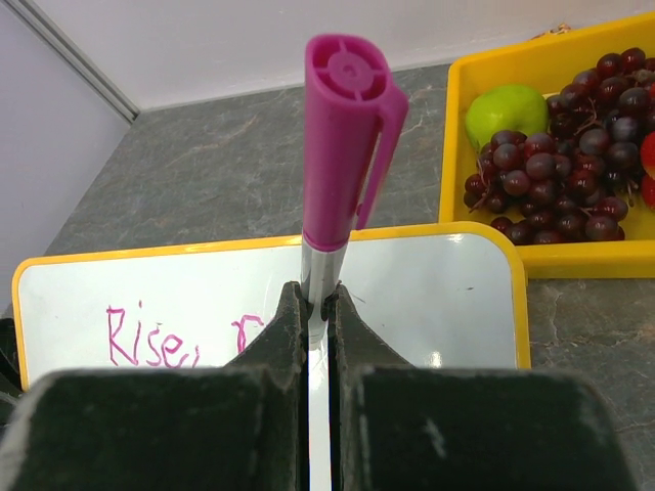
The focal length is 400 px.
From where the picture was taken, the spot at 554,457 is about 3.2 cm away.
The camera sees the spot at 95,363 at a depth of 27.6 cm.
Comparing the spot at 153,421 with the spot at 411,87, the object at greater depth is the spot at 411,87.
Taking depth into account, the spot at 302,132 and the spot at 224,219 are 16.4 cm apart.
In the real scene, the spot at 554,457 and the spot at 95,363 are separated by 30.9 cm, point to point.
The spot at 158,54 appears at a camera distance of 71.1 cm.
